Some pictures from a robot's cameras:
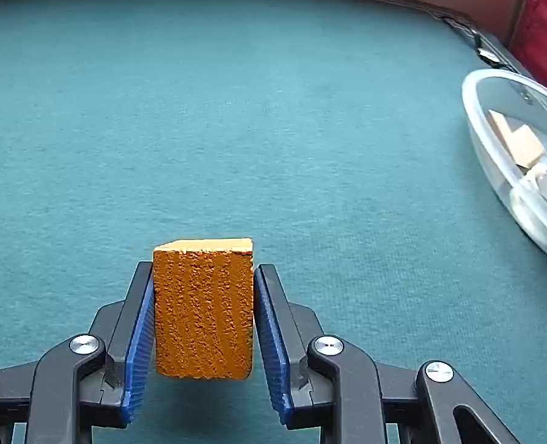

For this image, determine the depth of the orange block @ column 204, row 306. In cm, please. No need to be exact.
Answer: 11 centimetres.
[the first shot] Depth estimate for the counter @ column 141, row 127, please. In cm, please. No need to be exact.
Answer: 21 centimetres.
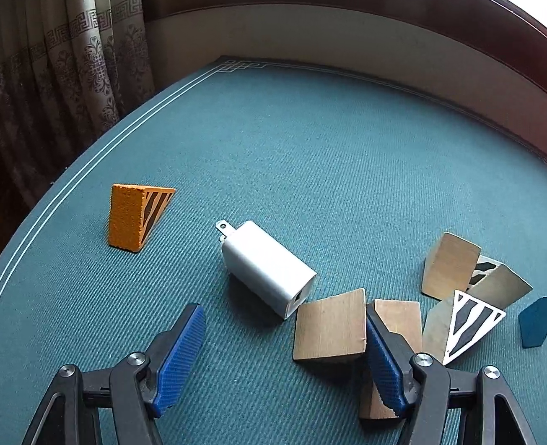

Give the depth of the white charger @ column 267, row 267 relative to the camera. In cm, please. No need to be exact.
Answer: 11 centimetres.
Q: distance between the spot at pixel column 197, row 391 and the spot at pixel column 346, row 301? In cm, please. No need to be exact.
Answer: 8 centimetres.
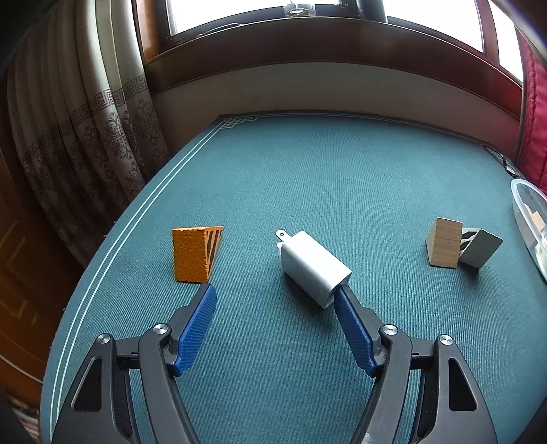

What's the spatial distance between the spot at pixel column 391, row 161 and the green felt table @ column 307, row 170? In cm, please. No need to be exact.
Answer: 12 centimetres.
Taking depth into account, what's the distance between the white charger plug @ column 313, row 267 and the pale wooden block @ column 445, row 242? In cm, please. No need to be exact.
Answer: 12 centimetres.
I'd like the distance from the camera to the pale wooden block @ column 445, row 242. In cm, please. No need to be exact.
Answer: 13 centimetres.
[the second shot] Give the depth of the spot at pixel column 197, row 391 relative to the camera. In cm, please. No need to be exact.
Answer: 10 centimetres.
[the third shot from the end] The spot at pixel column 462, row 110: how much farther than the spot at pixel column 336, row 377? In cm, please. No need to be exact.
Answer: 22 centimetres.
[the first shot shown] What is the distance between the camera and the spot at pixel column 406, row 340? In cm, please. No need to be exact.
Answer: 16 centimetres.
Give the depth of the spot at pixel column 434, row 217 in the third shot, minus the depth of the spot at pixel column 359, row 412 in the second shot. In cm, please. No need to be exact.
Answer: 7 centimetres.
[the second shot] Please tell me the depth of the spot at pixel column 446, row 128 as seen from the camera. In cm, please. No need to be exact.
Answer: 27 centimetres.
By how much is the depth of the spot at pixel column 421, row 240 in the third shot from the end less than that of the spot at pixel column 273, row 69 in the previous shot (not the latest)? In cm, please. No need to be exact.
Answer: 17 centimetres.
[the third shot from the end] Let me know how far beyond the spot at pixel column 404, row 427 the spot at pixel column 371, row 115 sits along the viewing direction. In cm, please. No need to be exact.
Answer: 18 centimetres.
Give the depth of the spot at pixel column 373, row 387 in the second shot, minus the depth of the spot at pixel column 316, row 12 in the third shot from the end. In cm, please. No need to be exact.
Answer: -27 centimetres.
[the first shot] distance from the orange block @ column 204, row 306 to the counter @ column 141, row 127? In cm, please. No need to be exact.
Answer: 14 centimetres.
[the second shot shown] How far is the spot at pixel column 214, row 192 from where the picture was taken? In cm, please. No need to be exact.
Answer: 18 centimetres.
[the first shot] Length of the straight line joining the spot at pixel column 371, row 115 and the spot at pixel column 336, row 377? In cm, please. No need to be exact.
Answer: 22 centimetres.
